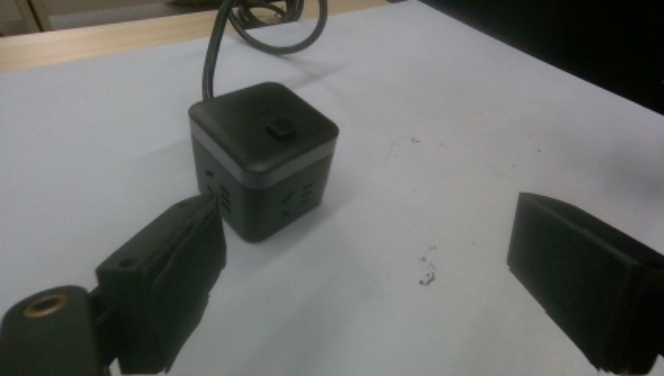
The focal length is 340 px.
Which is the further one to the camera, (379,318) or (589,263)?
(379,318)

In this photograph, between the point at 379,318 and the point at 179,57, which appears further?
the point at 179,57

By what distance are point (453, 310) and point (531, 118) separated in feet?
0.858

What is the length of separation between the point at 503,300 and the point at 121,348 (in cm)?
19.5

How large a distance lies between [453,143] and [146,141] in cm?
23.8

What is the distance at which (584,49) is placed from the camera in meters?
0.600

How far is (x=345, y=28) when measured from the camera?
0.413 m

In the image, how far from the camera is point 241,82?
11.54 inches

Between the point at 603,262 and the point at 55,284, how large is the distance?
0.201 meters

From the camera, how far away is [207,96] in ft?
0.732

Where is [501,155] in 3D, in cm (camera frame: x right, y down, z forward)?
(14.7, -2.8, 29.4)

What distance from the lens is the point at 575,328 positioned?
0.231 feet

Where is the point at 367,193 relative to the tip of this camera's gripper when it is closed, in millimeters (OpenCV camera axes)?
(14, -4, 118)

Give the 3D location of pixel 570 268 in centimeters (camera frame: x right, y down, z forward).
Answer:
(5.1, 1.7, 7.2)

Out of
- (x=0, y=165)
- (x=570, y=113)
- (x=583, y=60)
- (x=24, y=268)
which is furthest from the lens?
(x=583, y=60)

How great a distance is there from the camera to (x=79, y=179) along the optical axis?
0.641 feet

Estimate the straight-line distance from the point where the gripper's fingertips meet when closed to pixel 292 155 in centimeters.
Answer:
5.9

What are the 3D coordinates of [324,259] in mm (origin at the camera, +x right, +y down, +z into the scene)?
(-4, 40, 190)

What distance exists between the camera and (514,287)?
202mm

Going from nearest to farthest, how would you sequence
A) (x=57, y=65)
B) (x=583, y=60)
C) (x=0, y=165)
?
1. (x=0, y=165)
2. (x=57, y=65)
3. (x=583, y=60)

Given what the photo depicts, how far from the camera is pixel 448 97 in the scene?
347mm

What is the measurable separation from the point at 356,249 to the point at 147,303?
0.148 meters

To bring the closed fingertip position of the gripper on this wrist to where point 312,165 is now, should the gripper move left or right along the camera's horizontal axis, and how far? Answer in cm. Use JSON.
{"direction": "left", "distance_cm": 2.0}

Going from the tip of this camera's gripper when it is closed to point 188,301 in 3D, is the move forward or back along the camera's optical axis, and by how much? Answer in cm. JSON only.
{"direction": "back", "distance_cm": 4.2}

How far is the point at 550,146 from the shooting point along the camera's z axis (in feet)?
1.055

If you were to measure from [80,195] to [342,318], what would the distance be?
0.159m

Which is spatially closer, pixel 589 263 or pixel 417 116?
pixel 589 263
